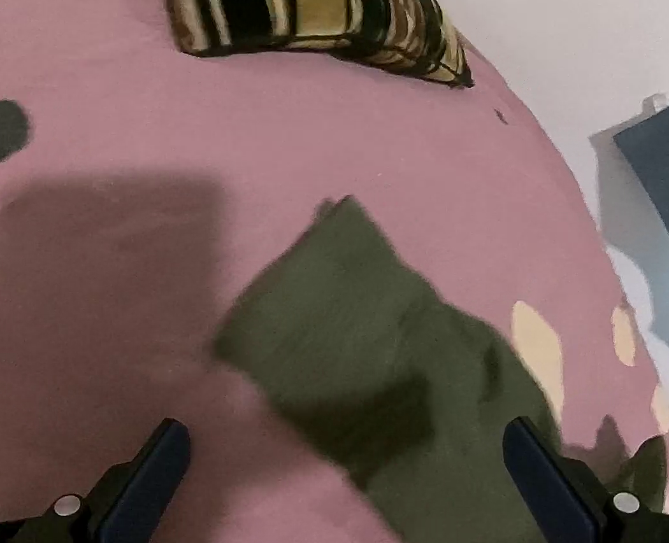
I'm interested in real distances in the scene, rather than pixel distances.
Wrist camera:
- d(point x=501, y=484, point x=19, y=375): 203mm
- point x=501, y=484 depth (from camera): 159mm
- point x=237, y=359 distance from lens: 126mm
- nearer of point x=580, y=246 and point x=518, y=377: Point x=518, y=377
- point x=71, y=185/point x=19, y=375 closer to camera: Point x=19, y=375
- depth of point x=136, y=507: 68mm
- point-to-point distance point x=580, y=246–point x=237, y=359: 507mm
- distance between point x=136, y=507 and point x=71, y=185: 107mm
